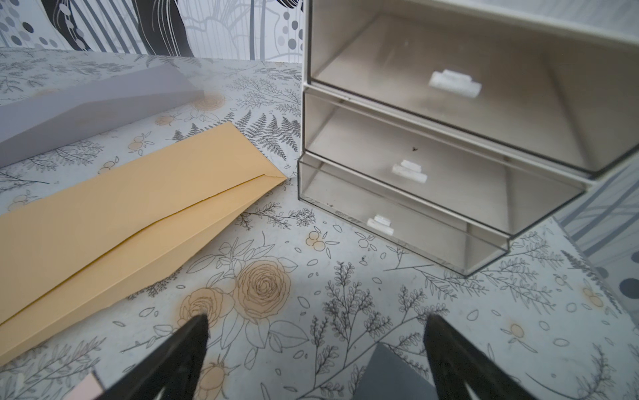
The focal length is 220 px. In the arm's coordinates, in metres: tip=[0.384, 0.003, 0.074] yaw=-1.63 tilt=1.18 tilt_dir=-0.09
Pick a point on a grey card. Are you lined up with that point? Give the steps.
Grey card: at (390, 374)
Spot straight below the gripper: (310, 353)
Error right in the picture ≈ 0.050 m
Error up in the picture ≈ -0.009 m
Picture right, in the arm's axes = (cos(yaw), sin(yaw)) = (cos(-1.63), sin(-1.63)) = (-0.059, -0.998)
Picture up, in the arm's axes = (-sin(yaw), cos(yaw)) = (0.998, -0.059)
Move = error right * picture right + error up * picture up = 0.050 * (-0.059, -0.998) + (-0.009) * (0.998, -0.059) = (-0.012, -0.049) m
Goal = tip + move = (0.384, 0.003) + (-0.012, -0.049) = (0.372, -0.046) m
Distance to move = sqrt((-0.012)^2 + (-0.049)^2) = 0.050 m
Lined up (within 0.02 m)? 0.050 >= 0.02, so no
